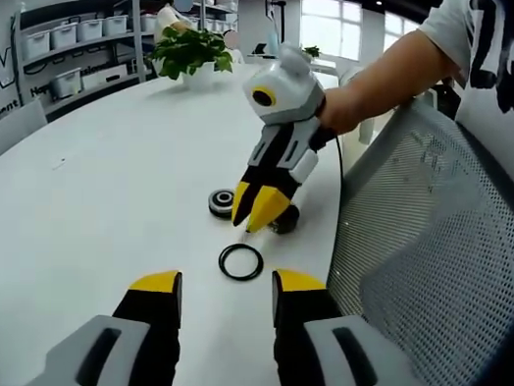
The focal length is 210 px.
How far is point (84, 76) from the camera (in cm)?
167.4
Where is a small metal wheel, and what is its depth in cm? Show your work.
Pixel: (283, 225)
Endpoints: (276, 232), (299, 210)
Size in the image = sqrt((299 - 276)**2 + (232 - 210)**2) = 32 px
True size ~ 3.8 cm
Distance from the camera = focal length * true size / size in the image = 210 * 3.8 / 32 = 24.9 cm
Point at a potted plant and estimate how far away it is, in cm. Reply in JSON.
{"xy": [192, 53], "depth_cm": 72.2}
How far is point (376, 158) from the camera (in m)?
0.279
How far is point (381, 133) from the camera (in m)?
0.275
